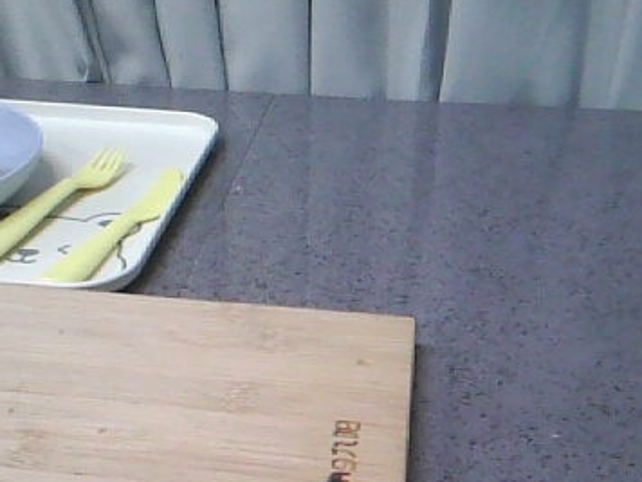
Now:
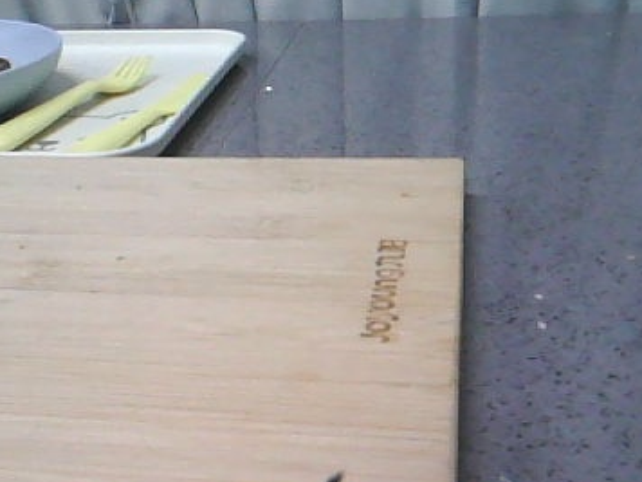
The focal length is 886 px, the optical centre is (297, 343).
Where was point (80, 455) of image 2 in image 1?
out of view
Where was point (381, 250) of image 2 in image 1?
[337, 433]
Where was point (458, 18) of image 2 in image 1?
[421, 104]
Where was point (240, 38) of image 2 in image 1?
[213, 126]
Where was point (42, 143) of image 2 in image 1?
[22, 252]
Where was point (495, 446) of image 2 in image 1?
out of view
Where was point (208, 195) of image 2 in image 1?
[182, 351]
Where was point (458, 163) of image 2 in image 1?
[409, 322]
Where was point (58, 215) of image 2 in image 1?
[43, 369]
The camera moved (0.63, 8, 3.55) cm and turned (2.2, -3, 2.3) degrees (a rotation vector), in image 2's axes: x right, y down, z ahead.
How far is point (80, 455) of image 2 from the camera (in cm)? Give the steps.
Match in image 1: out of view, so can't triangulate
Estimated depth ≈ 21.9 cm
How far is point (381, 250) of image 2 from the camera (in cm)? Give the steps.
Match in image 1: (337, 433)
Lens distortion: small
Corrected for the turn = (337, 433) rotated by (-2.2, 3, -2.3) degrees = (388, 465)
Disparity in y = 465 − 250 = 215 px
Pixels from centre = 465 − 343 = 122 px
Depth = (focal length × move down − pixels from centre × move ahead) / disparity = (886 × 8 − 122 × 3.55) / 215 = (7088 − 433.1) / 215 = 6654.9 / 215 = 31.0 cm
